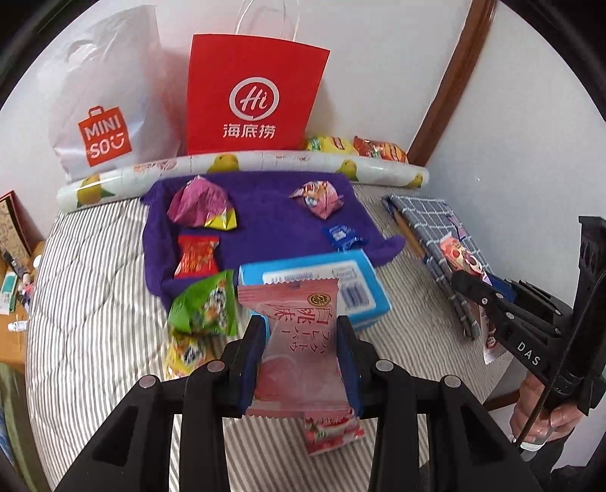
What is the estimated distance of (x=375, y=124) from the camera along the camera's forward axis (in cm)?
56.4

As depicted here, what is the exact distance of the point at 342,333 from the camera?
0.103 m

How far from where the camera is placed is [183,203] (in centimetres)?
27.3

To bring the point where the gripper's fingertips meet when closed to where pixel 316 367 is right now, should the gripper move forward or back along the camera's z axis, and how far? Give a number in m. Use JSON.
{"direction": "back", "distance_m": 0.029}

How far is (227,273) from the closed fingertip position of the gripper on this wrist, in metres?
0.133

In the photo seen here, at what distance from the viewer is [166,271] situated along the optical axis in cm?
23.0

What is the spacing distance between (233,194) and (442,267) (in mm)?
393

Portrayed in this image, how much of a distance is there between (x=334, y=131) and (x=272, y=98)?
27.5 cm

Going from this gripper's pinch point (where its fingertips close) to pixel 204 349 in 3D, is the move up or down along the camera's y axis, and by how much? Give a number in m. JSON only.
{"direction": "down", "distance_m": 0.047}

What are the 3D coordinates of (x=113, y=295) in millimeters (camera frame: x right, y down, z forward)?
(-239, 42, 227)

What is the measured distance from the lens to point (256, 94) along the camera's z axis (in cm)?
30.8

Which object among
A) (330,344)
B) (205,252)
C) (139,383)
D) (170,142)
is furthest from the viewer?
(170,142)

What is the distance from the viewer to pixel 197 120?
1.027 ft

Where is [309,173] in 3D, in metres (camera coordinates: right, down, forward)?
(0.019, -0.170, 0.421)

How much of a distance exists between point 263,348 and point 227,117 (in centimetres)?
38.3

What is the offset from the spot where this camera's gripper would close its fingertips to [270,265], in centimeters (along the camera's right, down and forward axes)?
(-3.0, -3.2, 11.1)

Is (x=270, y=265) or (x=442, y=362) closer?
(x=270, y=265)

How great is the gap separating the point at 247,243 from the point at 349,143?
0.412 metres

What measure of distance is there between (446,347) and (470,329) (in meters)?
0.065

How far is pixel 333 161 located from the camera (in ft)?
1.408

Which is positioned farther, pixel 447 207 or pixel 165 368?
pixel 447 207

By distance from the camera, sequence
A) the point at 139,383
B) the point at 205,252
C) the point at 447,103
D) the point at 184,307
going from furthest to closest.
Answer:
the point at 447,103
the point at 205,252
the point at 184,307
the point at 139,383

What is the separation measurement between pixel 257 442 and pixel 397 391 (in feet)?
0.646

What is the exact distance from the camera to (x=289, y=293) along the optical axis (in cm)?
11.8

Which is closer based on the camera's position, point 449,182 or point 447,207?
point 447,207

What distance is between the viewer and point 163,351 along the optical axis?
0.211 metres

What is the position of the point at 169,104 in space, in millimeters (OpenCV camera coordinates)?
(-227, -279, 290)
